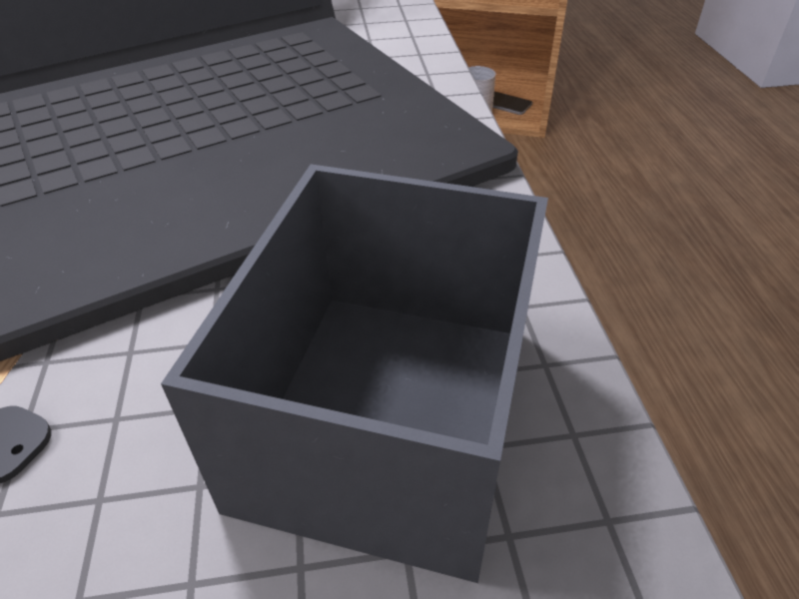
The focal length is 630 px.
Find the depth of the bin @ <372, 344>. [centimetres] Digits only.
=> 24.5
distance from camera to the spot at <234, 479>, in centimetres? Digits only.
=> 17.8
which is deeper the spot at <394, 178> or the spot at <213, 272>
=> spot at <213, 272>
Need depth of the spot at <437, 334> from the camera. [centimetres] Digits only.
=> 24.8
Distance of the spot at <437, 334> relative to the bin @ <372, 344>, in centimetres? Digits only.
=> 2.6
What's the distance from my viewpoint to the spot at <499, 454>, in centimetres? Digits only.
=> 13.7
